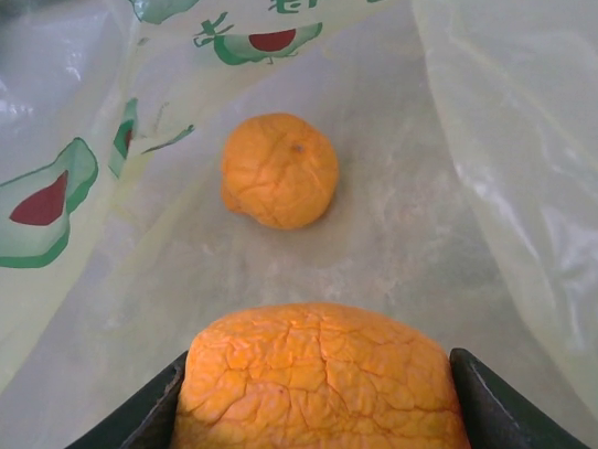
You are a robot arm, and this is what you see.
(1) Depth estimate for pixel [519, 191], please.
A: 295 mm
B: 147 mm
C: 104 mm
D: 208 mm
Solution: D: 208 mm
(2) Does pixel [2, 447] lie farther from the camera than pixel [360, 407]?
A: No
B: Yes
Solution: B: Yes
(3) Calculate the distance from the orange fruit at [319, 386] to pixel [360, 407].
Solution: 7 mm.
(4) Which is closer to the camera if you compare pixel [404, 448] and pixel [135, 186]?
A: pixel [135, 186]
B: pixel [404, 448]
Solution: B: pixel [404, 448]
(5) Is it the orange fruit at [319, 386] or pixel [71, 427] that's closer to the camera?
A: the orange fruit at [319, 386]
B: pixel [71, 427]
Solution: A: the orange fruit at [319, 386]
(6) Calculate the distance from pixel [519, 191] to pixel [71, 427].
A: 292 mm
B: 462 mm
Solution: A: 292 mm
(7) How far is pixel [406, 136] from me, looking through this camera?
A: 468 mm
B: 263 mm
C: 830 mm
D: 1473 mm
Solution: B: 263 mm
